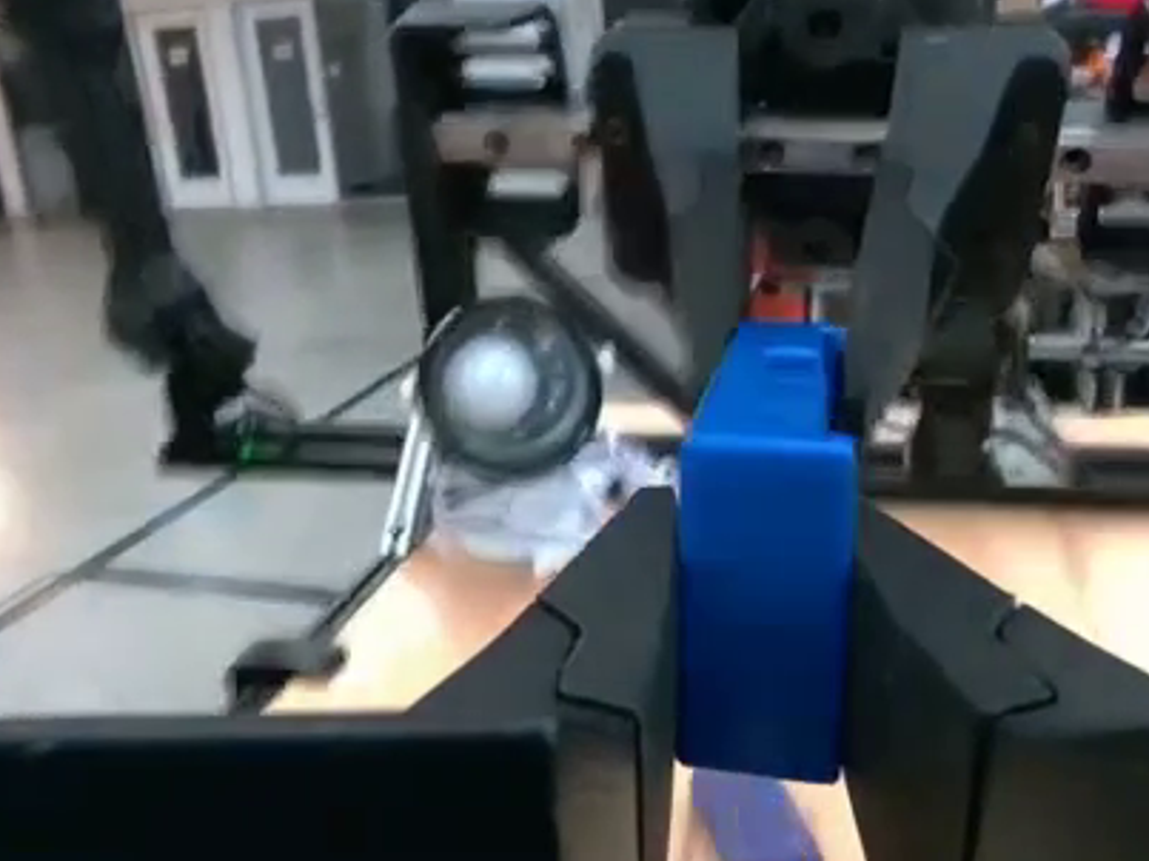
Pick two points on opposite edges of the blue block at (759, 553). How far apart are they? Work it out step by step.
Real size ~ 1.6 cm
Opposite edges: (679, 553), (853, 553)
Size in the image = 853 - 679 = 174 px
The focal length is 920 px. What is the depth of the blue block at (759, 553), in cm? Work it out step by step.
Distance = focal length * real size / size in the image = 920 * 1.6 / 174 = 8.5 cm
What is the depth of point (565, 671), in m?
0.063
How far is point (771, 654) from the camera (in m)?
0.082
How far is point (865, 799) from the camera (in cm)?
8.2
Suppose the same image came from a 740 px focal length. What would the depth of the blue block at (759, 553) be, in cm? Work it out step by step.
Distance = focal length * real size / size in the image = 740 * 1.6 / 174 = 6.8 cm
